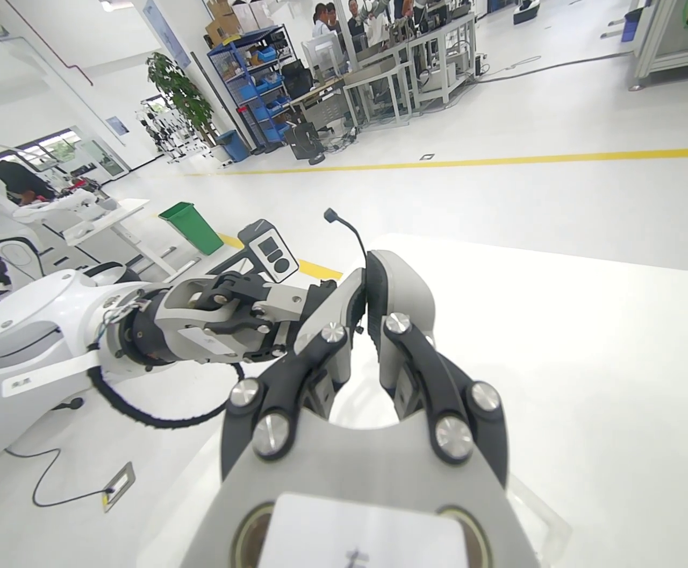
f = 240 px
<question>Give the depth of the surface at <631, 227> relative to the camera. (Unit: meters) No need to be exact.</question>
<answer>1.15 meters.</answer>
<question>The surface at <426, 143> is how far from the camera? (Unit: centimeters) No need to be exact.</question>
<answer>267 centimeters.</answer>
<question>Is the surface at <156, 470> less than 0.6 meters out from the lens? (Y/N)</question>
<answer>N.</answer>
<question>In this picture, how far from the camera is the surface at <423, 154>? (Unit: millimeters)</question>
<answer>2506 millimeters.</answer>
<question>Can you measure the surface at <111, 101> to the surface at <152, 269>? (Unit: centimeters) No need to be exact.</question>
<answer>479 centimeters.</answer>
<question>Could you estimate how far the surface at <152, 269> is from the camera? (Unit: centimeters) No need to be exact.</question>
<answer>255 centimeters.</answer>
